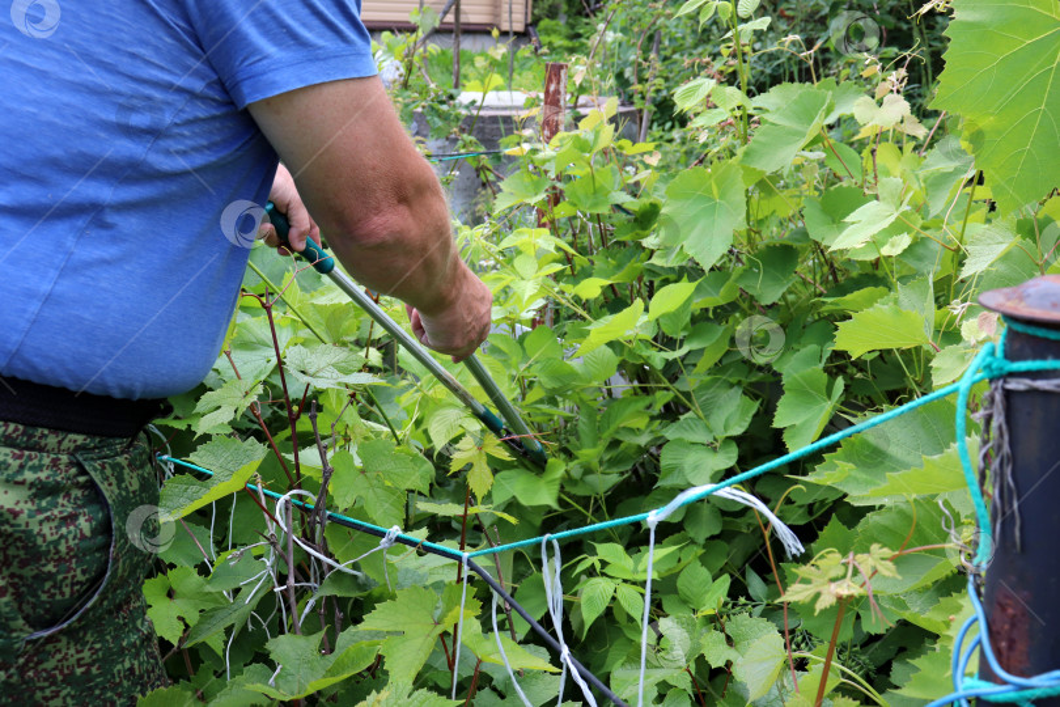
Question: Hey, which is nearer the camera, the long-handled pruner located at <410, 344> or the wooden post located at <547, 134>?
Answer: The long-handled pruner.

Question: How far is the long-handled pruner located at <410, 344> to the wooden post located at <547, 134>, in meters? Roughly is fine.
Answer: 1.2 m.

